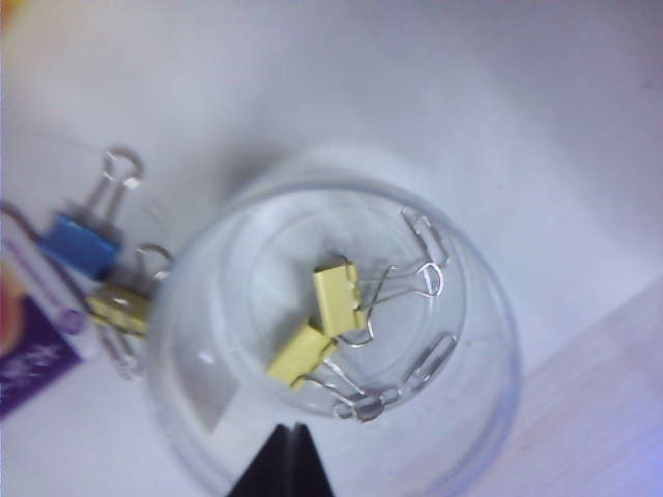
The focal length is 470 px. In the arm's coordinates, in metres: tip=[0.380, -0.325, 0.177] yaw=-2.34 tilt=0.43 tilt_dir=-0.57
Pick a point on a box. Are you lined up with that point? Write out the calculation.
Box: at (342, 342)
Where the gripper would land: (334, 332)
Error right in the image ≈ 0.003 m
Error up in the image ≈ -0.007 m
Image right, in the arm's axes = (cos(yaw), sin(yaw)) = (cos(-2.34), sin(-2.34)) = (-0.696, -0.718)
Image up, in the arm's axes = (-sin(yaw), cos(yaw)) = (0.718, -0.696)
Move = error right × image right + error up × image up = 0.003 × (-0.696, -0.718) + (-0.007) × (0.718, -0.696) = (-0.007, 0.003) m
New position = tip + move = (0.380, -0.325) + (-0.007, 0.003) = (0.373, -0.322) m
Distance to move = √((-0.007)² + 0.003²) = 0.008 m
Lined up (within 0.02 m)? 0.008 < 0.02, so yes
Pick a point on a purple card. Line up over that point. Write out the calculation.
Purple card: at (30, 342)
Where the gripper would land: (334, 332)
Error right in the image ≈ -0.123 m
Error up in the image ≈ -0.011 m
Image right, in the arm's axes = (cos(yaw), sin(yaw)) = (cos(-2.34), sin(-2.34)) = (-0.696, -0.718)
Image up, in the arm's axes = (-sin(yaw), cos(yaw)) = (0.718, -0.696)
Move = error right × image right + error up × image up = -0.123 × (-0.696, -0.718) + (-0.011) × (0.718, -0.696) = (0.078, 0.096) m
New position = tip + move = (0.380, -0.325) + (0.078, 0.096) = (0.458, -0.229) m
Distance to move = √(0.078² + 0.096²) = 0.124 m
Lined up to begin with (within 0.02 m)? 0.124 ≥ 0.02, so no
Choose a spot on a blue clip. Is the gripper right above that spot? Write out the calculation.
Blue clip: at (86, 239)
Where the gripper would land: (334, 332)
Error right in the image ≈ -0.096 m
Error up in the image ≈ 0.031 m
Image right, in the arm's axes = (cos(yaw), sin(yaw)) = (cos(-2.34), sin(-2.34)) = (-0.696, -0.718)
Image up, in the arm's axes = (-sin(yaw), cos(yaw)) = (0.718, -0.696)
Move = error right × image right + error up × image up = -0.096 × (-0.696, -0.718) + 0.031 × (0.718, -0.696) = (0.089, 0.047) m
New position = tip + move = (0.380, -0.325) + (0.089, 0.047) = (0.469, -0.278) m
Distance to move = √(0.089² + 0.047²) = 0.101 m
Lined up (within 0.02 m)? 0.101 ≥ 0.02, so no
